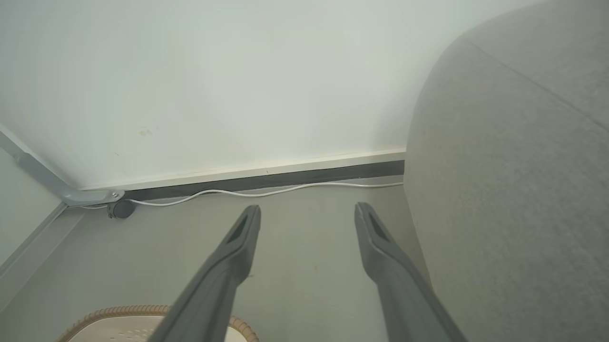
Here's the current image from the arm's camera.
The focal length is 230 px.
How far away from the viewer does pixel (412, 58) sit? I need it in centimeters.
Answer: 39.4cm
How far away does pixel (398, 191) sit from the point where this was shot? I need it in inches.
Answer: 21.0in
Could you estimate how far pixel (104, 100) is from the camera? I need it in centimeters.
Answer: 49.4cm
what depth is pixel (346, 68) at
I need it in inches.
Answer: 16.3in
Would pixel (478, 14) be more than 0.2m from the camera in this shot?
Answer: Yes
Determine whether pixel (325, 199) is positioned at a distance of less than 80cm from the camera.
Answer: Yes
